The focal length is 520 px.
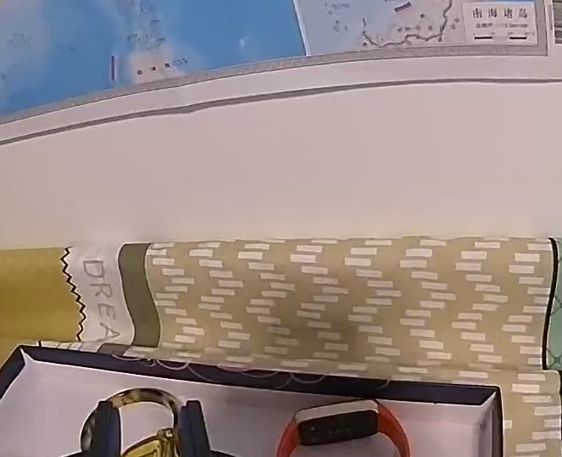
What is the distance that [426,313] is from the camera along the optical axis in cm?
31.8

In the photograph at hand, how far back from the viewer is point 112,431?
9.9 cm

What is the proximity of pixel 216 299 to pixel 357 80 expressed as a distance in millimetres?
172

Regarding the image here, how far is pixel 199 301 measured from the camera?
13.97 inches

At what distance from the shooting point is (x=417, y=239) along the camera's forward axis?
1.023 feet

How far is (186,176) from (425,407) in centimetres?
20.3

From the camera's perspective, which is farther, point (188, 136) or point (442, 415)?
point (188, 136)

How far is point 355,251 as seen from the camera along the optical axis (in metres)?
0.317

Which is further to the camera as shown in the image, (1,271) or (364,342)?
(1,271)

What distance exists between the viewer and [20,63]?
30.4 centimetres

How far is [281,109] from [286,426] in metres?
0.173

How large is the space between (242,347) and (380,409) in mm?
137

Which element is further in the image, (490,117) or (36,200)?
(36,200)

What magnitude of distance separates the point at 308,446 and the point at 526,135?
20.6 cm

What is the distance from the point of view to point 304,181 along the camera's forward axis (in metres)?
0.319

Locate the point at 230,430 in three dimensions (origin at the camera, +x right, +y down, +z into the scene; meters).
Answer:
(-0.024, 0.108, 0.266)

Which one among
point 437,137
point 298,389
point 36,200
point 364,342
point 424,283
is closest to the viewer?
point 298,389

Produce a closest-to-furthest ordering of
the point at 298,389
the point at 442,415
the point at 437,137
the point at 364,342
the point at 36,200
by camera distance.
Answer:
the point at 442,415, the point at 298,389, the point at 437,137, the point at 364,342, the point at 36,200

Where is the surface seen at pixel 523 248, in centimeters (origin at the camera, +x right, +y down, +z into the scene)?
(14.8, 0.8, 29.2)

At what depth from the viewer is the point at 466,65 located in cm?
25.9

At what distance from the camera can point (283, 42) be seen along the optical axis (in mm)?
273

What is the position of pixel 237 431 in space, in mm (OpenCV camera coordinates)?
(-20, 108, 264)

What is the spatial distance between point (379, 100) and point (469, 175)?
0.223 ft
